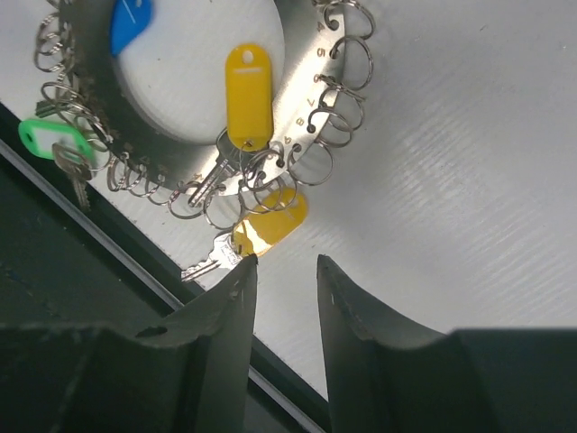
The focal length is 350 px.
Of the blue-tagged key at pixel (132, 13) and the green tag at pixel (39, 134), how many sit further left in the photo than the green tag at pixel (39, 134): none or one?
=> None.
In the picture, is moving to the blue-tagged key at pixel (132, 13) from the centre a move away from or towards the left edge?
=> Towards.
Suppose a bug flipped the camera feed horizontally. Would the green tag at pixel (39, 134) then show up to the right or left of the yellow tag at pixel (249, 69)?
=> Right.
